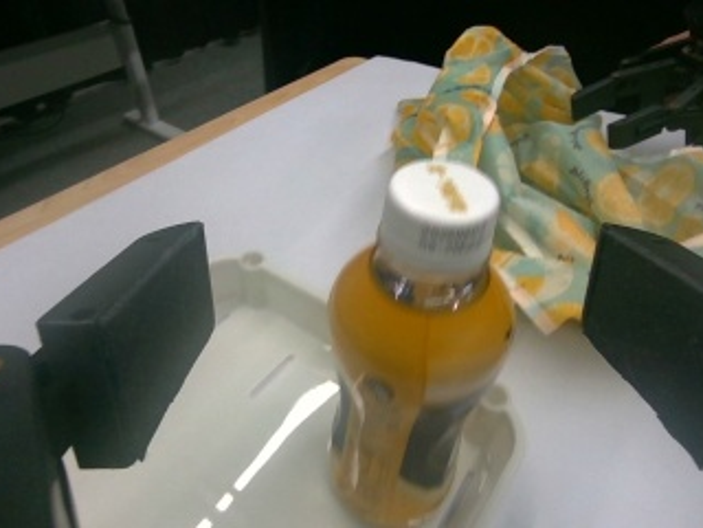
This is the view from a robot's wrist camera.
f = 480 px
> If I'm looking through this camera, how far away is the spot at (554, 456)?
246 mm from the camera.
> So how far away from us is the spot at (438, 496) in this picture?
Estimated at 206 mm.
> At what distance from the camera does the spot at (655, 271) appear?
Depth: 81 mm.
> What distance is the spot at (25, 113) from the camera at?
1925 mm or so.
